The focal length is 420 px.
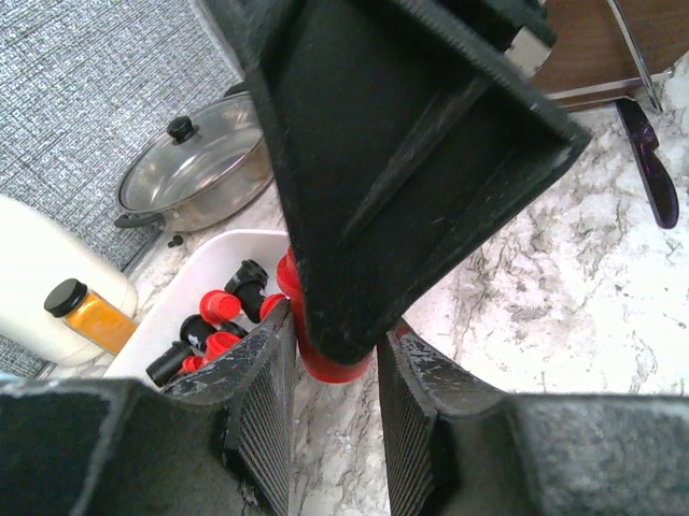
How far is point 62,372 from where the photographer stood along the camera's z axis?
1.720 ft

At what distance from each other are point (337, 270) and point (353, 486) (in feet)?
0.841

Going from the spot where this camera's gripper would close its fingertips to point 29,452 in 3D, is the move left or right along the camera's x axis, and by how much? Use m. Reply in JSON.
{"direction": "left", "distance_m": 0.017}

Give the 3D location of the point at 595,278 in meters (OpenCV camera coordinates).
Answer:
(0.200, 0.015, 0.333)

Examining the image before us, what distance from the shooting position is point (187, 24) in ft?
2.444

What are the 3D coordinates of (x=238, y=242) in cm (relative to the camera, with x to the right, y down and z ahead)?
(-11.7, -1.9, 46.6)

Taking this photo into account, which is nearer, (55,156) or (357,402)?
(357,402)

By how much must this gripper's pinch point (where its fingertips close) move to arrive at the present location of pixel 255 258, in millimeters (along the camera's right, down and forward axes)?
(-95, -19, 332)

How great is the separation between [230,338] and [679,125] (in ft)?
1.548

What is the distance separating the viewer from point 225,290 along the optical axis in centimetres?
46.2

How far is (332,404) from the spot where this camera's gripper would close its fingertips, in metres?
0.227

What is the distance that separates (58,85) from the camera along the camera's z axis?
59.1cm

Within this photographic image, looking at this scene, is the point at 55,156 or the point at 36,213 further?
the point at 55,156

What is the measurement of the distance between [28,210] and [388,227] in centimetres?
51.6

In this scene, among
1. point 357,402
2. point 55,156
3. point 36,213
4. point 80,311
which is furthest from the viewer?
point 55,156

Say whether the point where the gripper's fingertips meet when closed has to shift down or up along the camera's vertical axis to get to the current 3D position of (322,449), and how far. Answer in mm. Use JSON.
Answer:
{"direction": "down", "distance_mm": 132}

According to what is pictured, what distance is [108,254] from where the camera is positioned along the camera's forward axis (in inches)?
26.13

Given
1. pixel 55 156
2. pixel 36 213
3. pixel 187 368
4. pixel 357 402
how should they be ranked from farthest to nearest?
pixel 55 156 → pixel 36 213 → pixel 187 368 → pixel 357 402

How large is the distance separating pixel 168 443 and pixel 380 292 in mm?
76

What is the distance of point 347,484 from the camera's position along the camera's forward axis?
0.305 m

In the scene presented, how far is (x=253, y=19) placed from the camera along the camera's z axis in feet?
0.244

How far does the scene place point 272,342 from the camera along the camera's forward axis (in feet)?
0.339

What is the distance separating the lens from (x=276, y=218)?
561 millimetres

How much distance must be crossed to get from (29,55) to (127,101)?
13.5cm

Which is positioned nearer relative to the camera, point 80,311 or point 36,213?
point 80,311

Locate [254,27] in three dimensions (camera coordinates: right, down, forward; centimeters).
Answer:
(-1.6, -4.2, 7.5)

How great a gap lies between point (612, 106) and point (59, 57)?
71.7 centimetres
